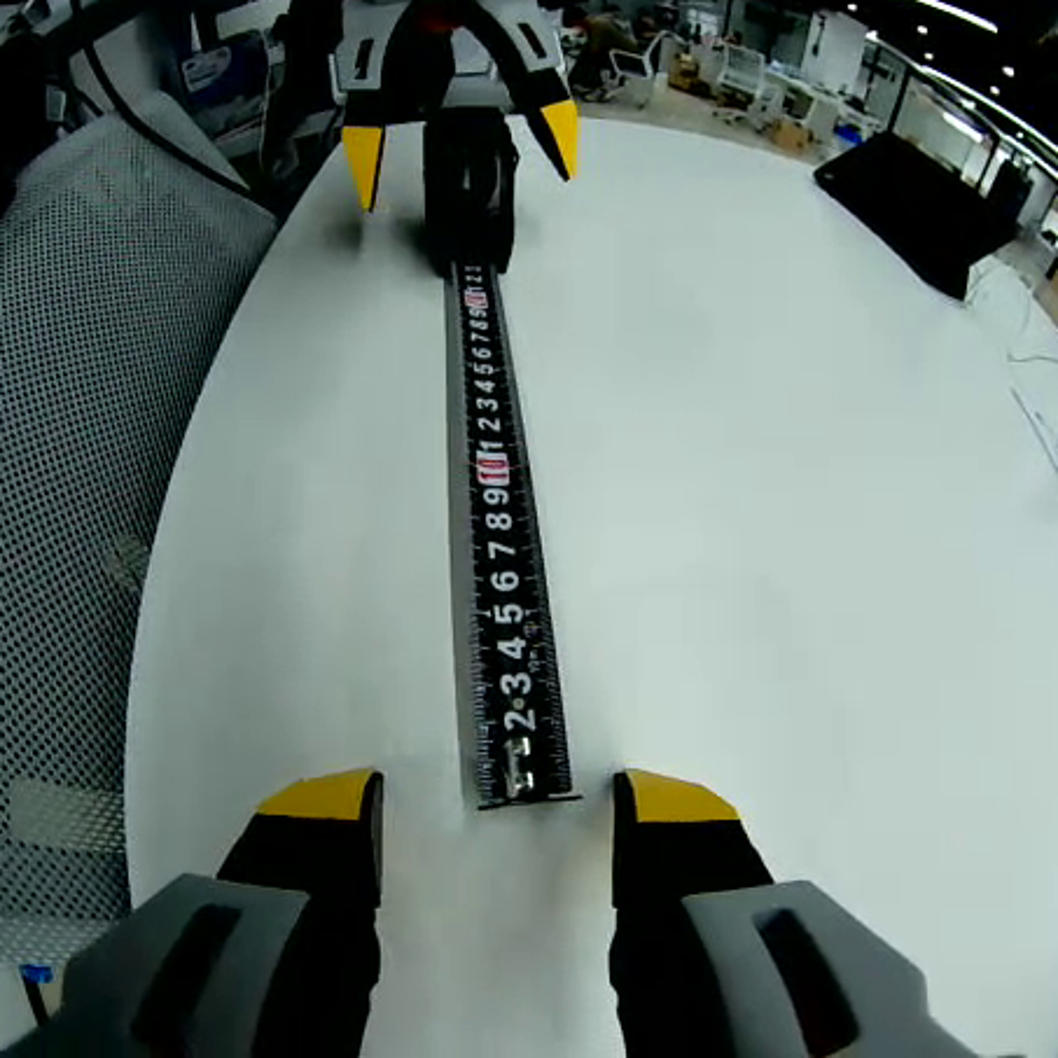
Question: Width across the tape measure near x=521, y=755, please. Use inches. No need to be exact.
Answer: 1 in

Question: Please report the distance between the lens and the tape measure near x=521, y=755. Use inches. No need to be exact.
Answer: 5 in

